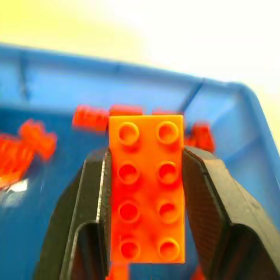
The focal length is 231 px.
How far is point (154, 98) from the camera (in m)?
0.202
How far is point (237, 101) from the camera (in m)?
0.201
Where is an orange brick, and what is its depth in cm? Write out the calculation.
Pixel: (146, 186)
Opposite edges: (146, 116), (148, 262)
Size in pixels = sqrt((148 - 146)^2 + (262 - 116)^2) = 146 px
Physical size ≈ 5.9 cm
Depth = focal length * physical size / size in pixels = 231 * 5.9 / 146 = 9.3 cm
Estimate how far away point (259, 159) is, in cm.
17.5
